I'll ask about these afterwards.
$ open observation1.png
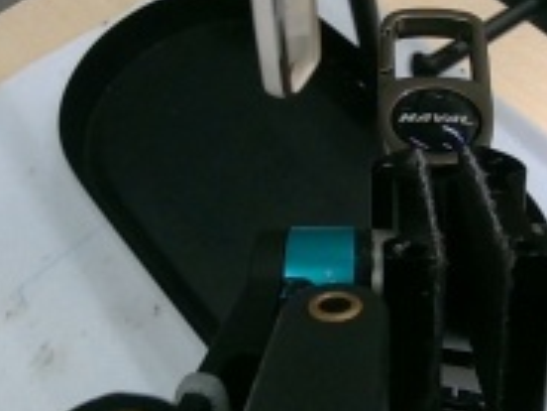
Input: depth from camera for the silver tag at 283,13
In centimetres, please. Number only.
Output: 27.5
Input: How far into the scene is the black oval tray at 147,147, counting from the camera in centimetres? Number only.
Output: 37.5
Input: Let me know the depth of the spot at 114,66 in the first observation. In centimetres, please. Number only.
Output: 40.1
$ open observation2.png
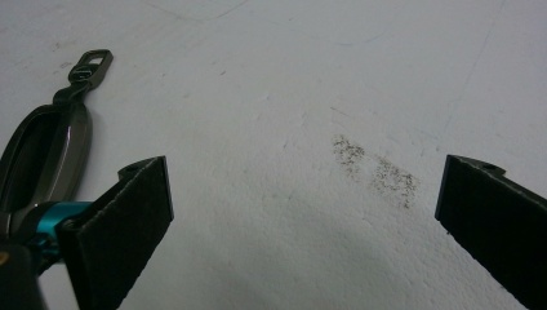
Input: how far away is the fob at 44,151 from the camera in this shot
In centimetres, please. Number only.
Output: 15.1
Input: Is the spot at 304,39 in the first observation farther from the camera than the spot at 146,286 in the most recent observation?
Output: yep
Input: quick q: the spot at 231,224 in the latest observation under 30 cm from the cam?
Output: yep
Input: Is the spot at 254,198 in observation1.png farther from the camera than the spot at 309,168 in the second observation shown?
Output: yep
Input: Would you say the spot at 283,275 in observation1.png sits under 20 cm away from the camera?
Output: yep
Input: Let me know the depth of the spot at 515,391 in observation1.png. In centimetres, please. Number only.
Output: 8.1
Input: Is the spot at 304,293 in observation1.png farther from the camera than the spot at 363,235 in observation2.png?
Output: nope
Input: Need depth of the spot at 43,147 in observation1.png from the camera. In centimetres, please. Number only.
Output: 39.1
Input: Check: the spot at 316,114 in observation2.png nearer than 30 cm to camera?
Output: yep
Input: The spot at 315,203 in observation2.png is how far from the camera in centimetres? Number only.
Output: 14.2
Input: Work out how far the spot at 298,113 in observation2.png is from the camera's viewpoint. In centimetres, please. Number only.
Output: 17.9
